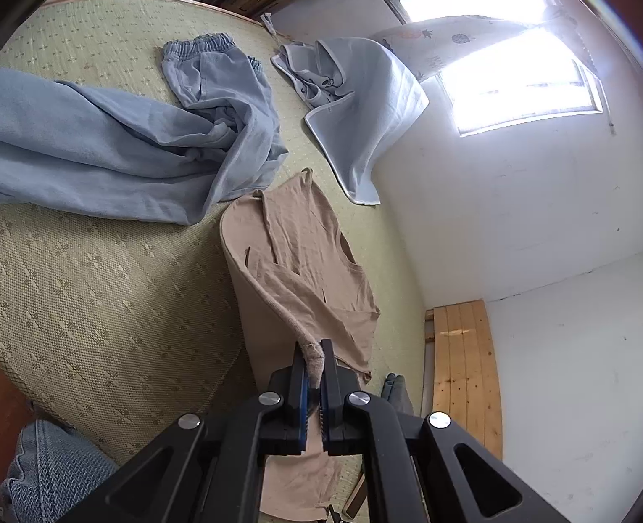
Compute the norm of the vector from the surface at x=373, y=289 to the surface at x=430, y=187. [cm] 82.5
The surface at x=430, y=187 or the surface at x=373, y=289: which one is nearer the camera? surface at x=373, y=289
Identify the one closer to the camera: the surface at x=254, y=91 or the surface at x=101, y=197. surface at x=101, y=197
